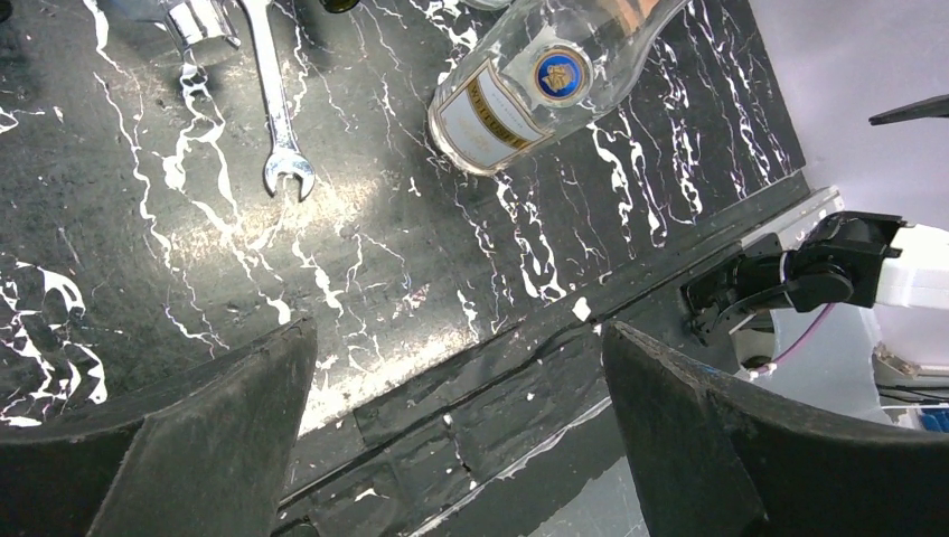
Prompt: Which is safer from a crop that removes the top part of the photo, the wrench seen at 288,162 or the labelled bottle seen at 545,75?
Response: the wrench

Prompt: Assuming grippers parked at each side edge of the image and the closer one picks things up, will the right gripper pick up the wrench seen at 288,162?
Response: no

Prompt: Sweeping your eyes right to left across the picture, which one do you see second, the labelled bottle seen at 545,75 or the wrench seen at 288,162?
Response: the wrench

